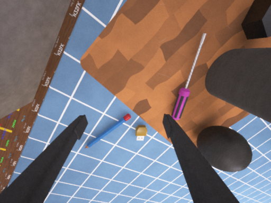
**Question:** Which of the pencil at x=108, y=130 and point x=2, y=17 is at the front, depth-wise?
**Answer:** The pencil at x=108, y=130, it seems.

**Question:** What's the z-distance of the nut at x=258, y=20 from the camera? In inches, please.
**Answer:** 4.1 inches.

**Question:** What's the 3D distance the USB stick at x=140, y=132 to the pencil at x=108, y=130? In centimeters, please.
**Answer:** Roughly 5.1 centimeters.

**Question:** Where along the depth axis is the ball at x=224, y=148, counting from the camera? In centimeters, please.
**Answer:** The ball at x=224, y=148 sits about 13.7 centimeters away.

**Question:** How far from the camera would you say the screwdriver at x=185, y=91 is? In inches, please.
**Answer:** Close to 5.3 inches.

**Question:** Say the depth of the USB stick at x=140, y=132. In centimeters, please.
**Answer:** 16.3 centimeters.

